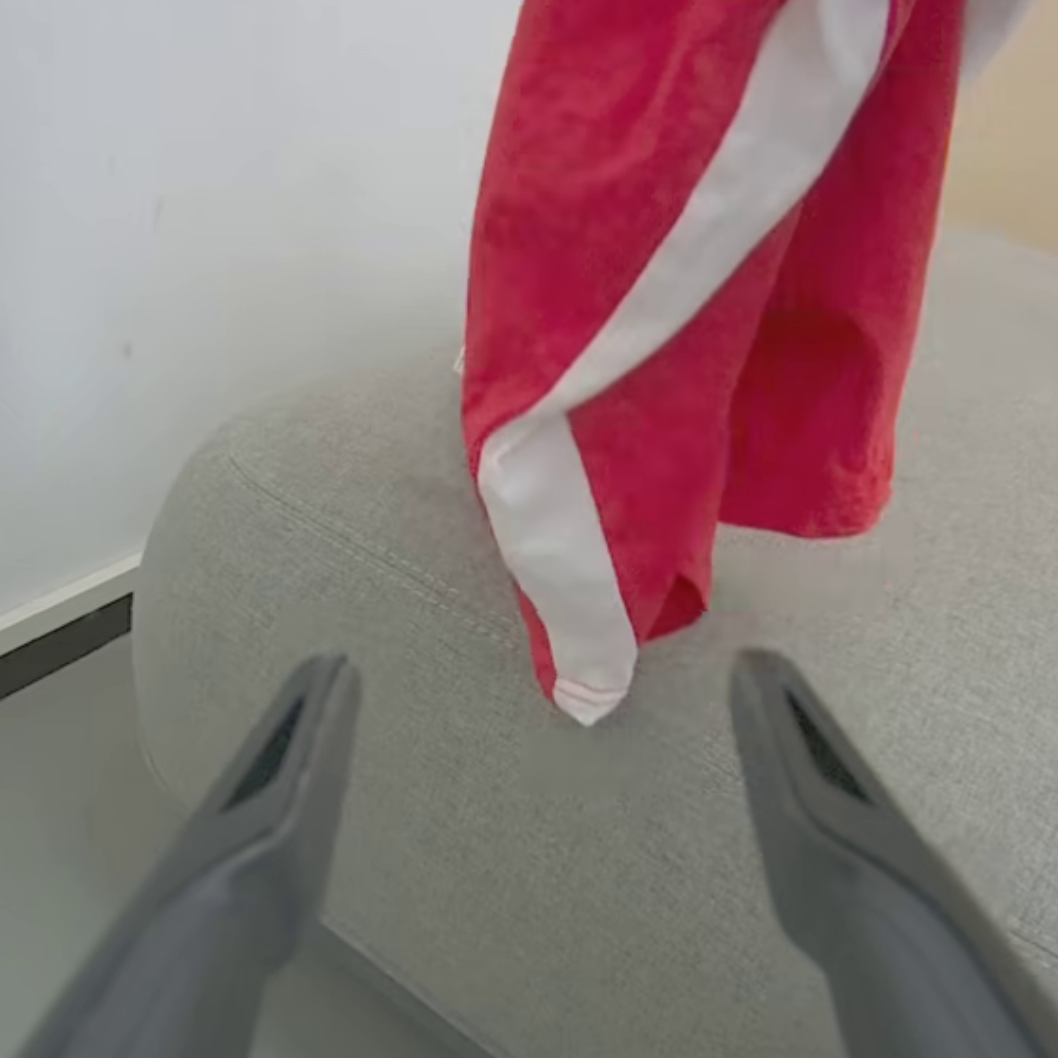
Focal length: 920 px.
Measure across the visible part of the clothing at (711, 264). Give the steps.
Actual span ≈ 13.8 cm
Opposite edges: (482, 191), (914, 330)
Span in the image = √((914 - 482)² + (330 - 191)²) = 454 px
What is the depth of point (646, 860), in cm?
35.9
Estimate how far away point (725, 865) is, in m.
0.348
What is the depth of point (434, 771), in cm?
39.7
